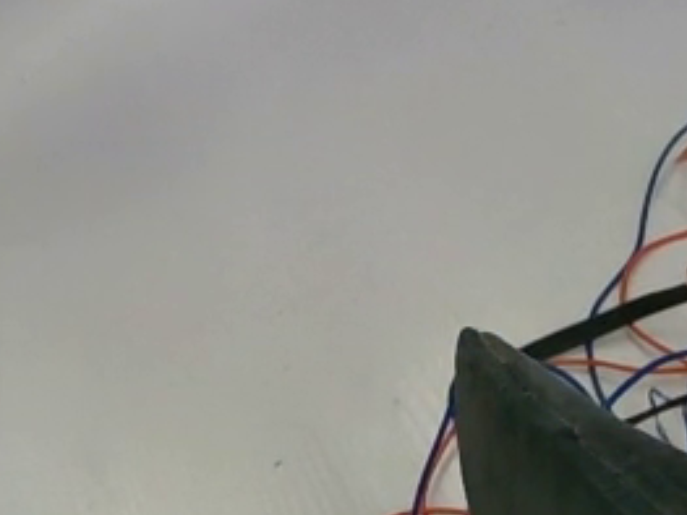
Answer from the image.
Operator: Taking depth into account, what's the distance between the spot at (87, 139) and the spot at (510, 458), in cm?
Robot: About 36.7 cm.
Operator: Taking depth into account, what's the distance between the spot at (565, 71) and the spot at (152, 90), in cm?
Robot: About 18.0 cm.
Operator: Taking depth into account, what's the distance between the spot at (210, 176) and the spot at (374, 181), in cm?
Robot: About 7.1 cm.
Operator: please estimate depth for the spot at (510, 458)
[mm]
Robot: About 121 mm.
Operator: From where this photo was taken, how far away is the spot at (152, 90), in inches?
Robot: About 18.1 in.
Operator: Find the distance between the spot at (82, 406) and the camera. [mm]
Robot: About 380 mm.
